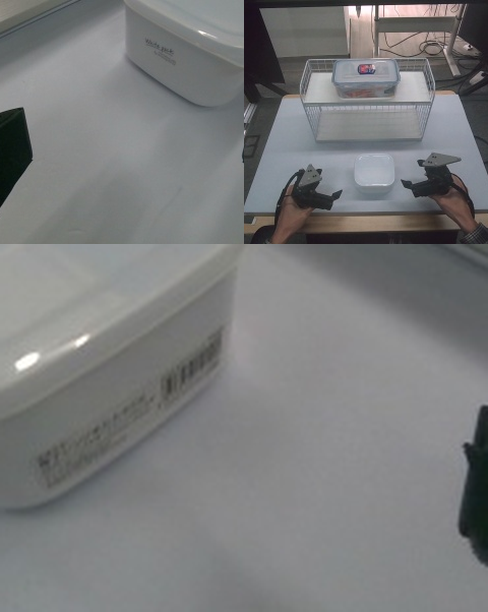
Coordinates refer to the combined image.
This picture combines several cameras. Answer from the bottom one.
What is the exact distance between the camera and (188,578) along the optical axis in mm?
163

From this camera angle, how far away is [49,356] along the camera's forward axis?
0.404 feet

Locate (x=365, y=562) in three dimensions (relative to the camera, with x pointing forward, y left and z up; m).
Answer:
(0.169, -0.033, -0.038)

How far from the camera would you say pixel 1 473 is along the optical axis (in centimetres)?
14.9

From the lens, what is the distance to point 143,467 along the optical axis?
0.181 m

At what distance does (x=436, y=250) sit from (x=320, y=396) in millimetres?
91

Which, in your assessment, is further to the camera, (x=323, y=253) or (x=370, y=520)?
(x=323, y=253)

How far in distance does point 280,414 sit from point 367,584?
5.9cm

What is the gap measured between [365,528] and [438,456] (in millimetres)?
36

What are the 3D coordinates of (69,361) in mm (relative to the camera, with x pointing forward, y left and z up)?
(126, 40, 15)

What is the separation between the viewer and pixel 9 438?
13.7 centimetres

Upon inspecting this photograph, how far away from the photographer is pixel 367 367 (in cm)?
20.8

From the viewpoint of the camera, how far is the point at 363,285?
0.755 ft

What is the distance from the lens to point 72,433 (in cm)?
15.2

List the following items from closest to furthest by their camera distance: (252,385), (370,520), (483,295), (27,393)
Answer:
(27,393), (370,520), (252,385), (483,295)

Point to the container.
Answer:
(1, 308)

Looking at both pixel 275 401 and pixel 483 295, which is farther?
pixel 483 295

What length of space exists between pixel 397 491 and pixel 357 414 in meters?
0.029
